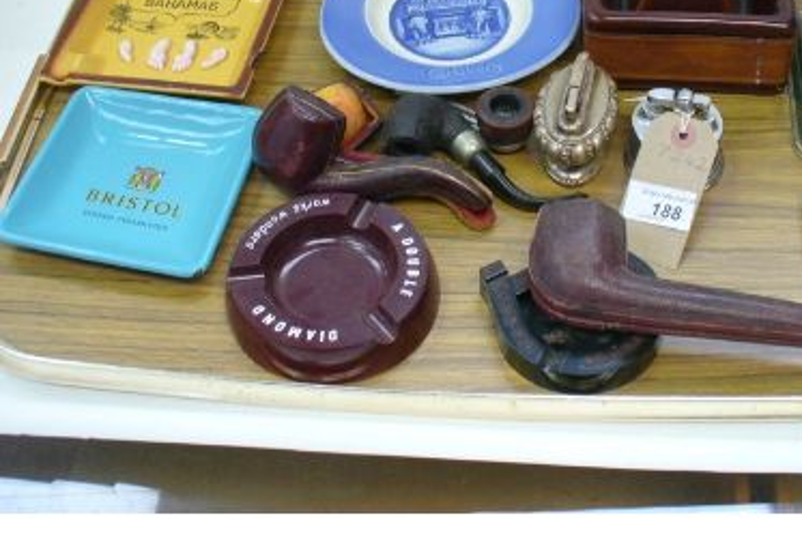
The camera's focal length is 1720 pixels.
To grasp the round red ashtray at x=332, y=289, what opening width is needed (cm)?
10.6 cm
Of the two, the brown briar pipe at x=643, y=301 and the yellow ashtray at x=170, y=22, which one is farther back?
The yellow ashtray, it's more distant.
